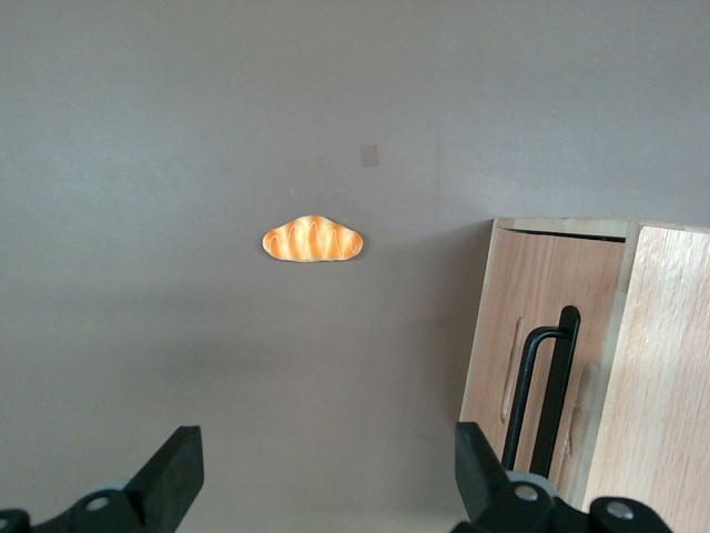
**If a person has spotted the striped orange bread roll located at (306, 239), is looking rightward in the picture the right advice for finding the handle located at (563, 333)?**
Yes.

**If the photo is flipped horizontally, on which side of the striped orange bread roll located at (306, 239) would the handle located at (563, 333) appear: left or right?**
Left.

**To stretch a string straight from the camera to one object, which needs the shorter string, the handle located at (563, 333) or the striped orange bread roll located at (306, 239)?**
The handle.

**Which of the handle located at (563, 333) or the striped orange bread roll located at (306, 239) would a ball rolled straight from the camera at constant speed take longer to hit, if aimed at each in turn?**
The striped orange bread roll.

